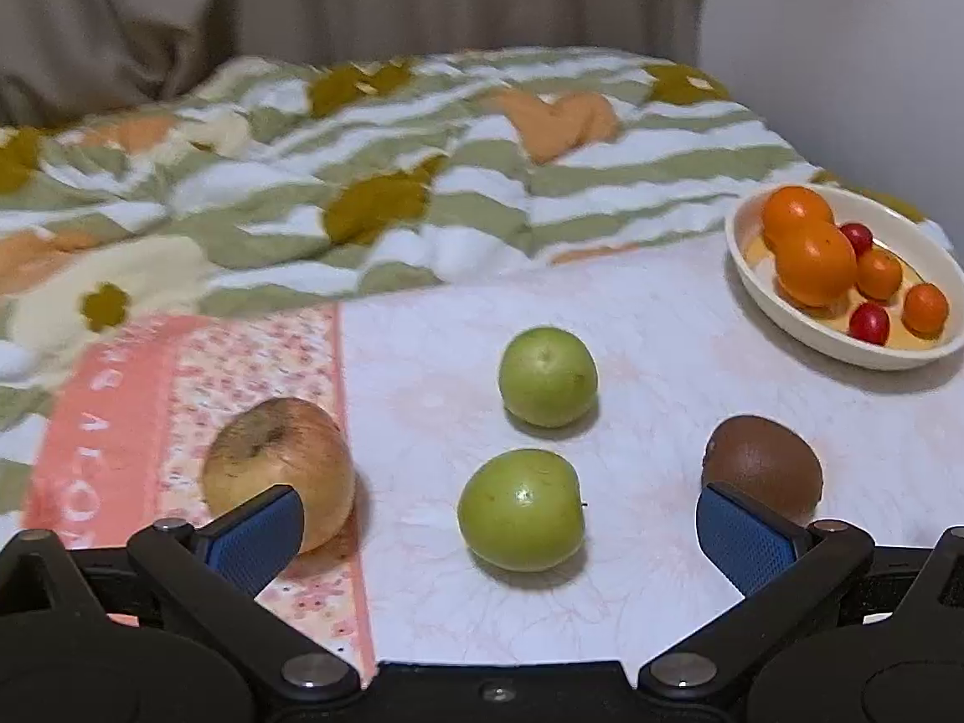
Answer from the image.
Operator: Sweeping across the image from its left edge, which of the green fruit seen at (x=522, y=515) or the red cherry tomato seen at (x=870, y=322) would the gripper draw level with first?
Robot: The green fruit
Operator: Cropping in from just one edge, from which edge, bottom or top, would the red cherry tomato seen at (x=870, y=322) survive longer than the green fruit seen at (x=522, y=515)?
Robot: Bottom
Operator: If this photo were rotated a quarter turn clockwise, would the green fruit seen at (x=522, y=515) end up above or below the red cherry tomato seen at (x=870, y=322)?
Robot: Above
